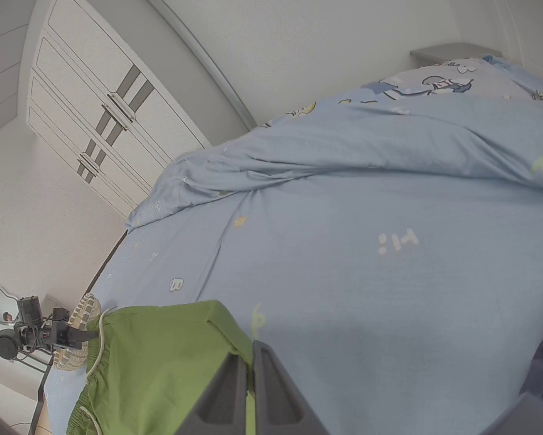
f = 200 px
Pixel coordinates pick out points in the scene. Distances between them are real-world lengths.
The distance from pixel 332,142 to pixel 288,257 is 22.0 cm.
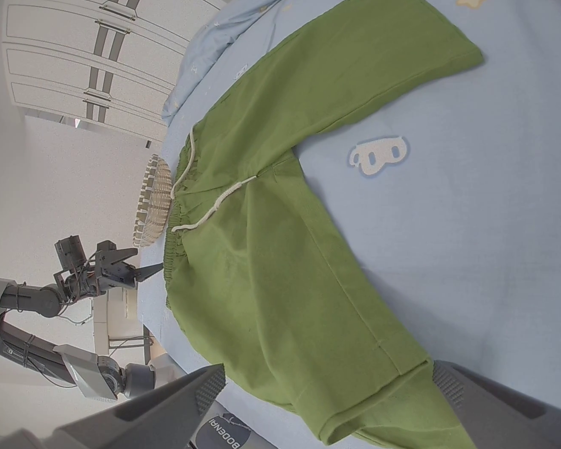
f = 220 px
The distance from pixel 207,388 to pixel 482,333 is 13.6 cm.
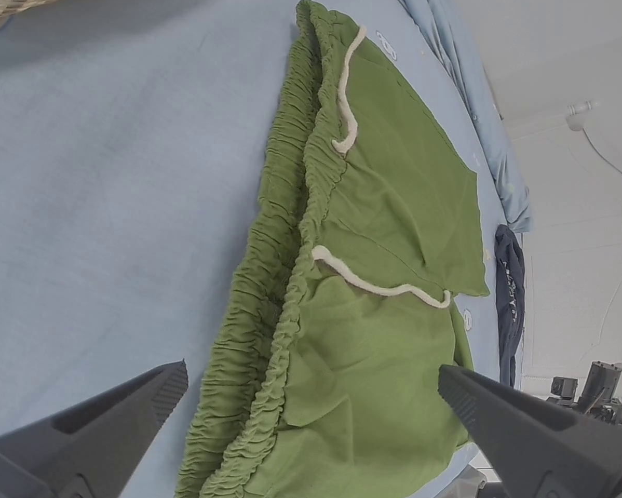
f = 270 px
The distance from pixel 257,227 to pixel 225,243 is 1.9 cm.
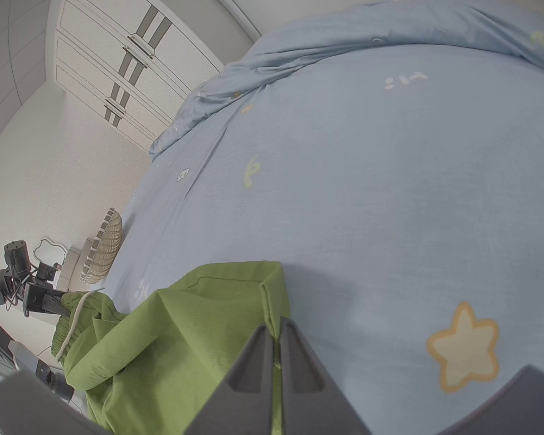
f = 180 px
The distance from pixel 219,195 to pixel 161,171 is 48.7 cm.
